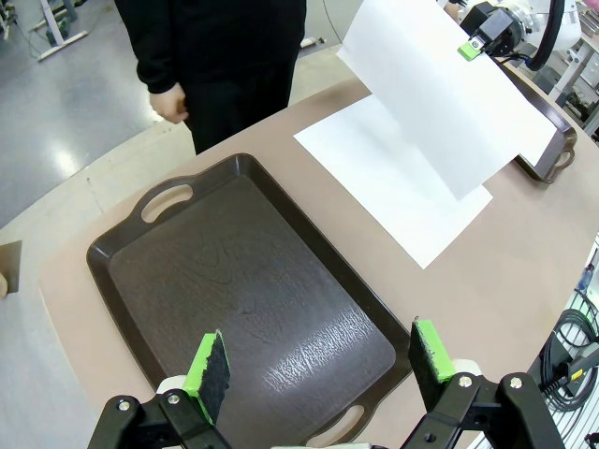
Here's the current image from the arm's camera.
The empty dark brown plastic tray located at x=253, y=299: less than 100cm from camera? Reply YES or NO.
YES

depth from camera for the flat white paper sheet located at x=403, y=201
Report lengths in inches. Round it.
about 20in

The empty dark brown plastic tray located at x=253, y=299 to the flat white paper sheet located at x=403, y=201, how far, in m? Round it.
about 0.27m

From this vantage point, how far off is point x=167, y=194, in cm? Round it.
about 47cm

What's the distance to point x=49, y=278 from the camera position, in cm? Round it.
about 42cm

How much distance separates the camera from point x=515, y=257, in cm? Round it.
about 48cm

